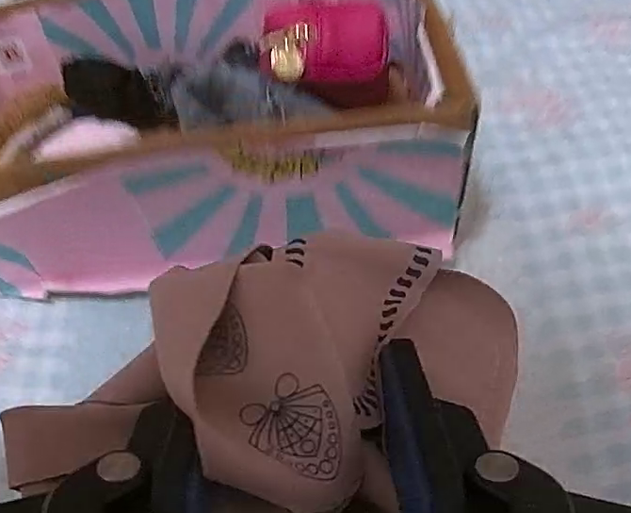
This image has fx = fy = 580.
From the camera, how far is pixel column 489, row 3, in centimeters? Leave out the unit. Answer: 42.2
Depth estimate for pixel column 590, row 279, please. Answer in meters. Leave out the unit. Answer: 0.275
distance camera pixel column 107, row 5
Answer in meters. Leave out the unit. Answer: 0.329
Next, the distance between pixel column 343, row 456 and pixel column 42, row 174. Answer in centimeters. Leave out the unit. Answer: 18.6
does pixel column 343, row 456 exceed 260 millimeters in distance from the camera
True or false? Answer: false
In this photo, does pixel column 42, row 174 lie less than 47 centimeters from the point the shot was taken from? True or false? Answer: true
